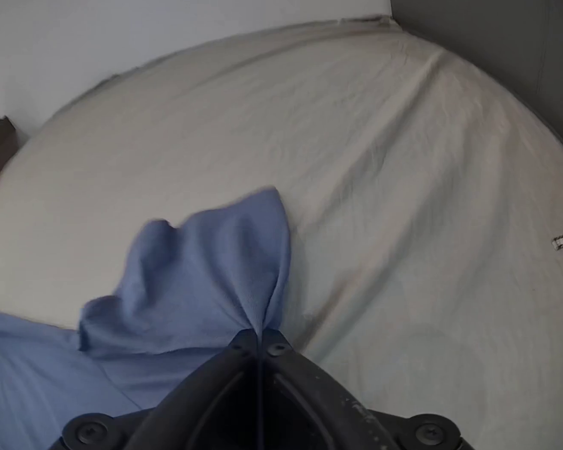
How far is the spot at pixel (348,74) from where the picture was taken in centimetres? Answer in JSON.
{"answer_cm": 38}
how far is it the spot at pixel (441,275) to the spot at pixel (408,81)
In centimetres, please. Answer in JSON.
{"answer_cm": 36}
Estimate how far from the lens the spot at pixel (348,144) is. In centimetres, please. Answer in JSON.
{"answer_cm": 26}
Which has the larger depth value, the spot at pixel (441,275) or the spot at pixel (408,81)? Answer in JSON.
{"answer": "spot at pixel (408,81)"}
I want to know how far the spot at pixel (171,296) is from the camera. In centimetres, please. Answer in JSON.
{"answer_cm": 16}
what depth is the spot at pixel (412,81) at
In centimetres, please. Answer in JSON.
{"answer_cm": 34}
